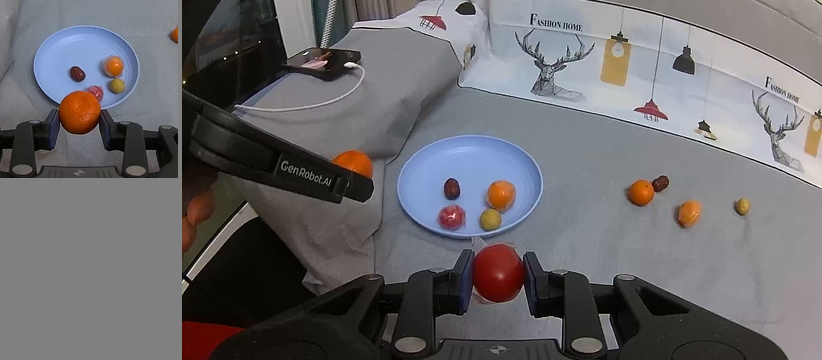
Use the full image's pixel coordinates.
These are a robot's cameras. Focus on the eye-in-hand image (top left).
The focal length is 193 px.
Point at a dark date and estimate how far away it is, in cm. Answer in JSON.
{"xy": [77, 73], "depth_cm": 34.4}
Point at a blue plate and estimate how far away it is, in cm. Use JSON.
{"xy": [60, 43], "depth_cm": 39.6}
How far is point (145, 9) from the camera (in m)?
0.493
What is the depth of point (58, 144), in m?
0.285
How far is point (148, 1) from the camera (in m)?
0.514
